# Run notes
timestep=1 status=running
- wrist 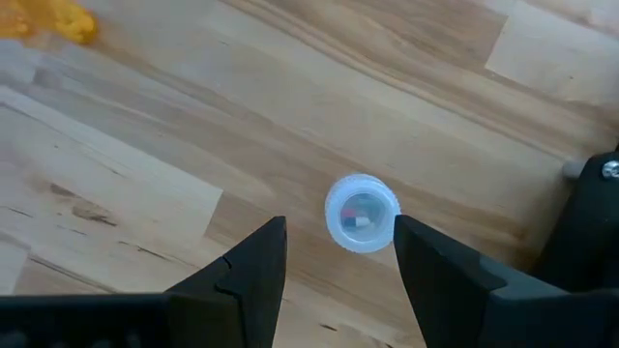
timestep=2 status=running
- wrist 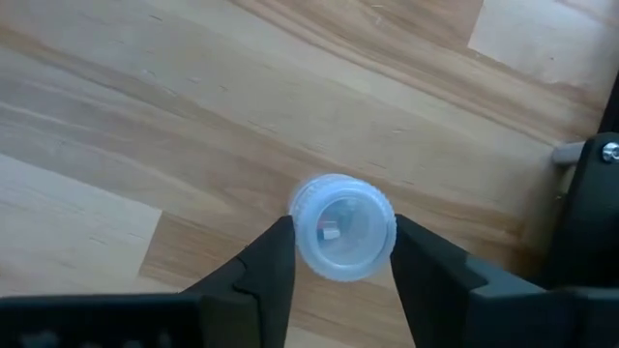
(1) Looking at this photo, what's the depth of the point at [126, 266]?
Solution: 14.3 cm.
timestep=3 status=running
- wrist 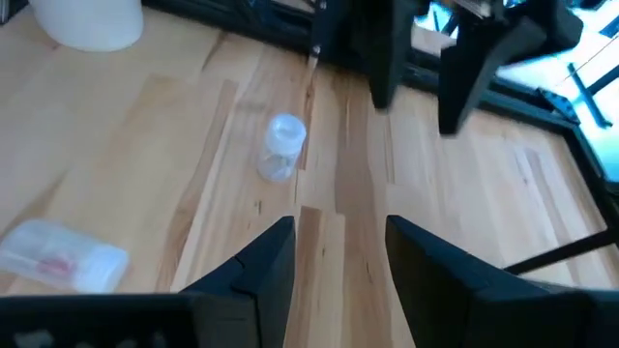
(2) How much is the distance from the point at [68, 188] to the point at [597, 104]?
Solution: 353.3 cm.
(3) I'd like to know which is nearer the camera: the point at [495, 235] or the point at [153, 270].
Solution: The point at [153, 270].
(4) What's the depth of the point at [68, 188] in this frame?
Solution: 24.3 cm.
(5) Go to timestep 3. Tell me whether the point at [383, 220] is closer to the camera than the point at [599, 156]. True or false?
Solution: True.
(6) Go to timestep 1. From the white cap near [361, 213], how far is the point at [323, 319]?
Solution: 7.1 cm.
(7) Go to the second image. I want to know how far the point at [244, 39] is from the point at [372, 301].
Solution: 14.3 cm.
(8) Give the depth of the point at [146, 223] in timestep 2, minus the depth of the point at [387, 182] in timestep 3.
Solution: -19.8 cm.
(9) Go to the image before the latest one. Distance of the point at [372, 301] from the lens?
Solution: 15.7 cm.
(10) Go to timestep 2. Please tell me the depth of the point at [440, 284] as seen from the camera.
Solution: 7.0 cm.
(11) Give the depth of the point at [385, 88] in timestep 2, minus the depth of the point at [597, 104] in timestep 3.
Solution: -245.2 cm.
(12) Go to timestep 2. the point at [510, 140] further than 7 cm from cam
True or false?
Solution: True.
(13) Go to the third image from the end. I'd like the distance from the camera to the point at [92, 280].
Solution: 20.1 cm.
